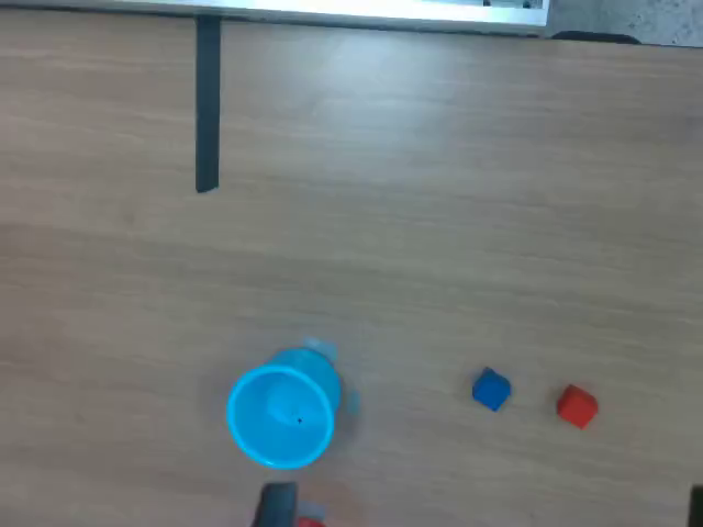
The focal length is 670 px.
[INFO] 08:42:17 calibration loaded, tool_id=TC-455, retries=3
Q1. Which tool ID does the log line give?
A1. TC-455

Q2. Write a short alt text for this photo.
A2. A wooden tabletop seen from above with a cup and small cubes on it.

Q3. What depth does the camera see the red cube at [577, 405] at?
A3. About 0.595 metres.

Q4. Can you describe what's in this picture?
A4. A light blue cup sits on a wood-grain table with a blue cube and a red cube to its right, a dark strip at the upper left, and dark gripper parts at the bottom edge.

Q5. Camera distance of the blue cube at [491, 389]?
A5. I'd say 0.607 metres.

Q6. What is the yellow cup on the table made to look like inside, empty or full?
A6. The cup is light blue, not yellow, and it looks mostly empty.

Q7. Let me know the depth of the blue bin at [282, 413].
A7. It's roughly 0.677 metres from the lens.

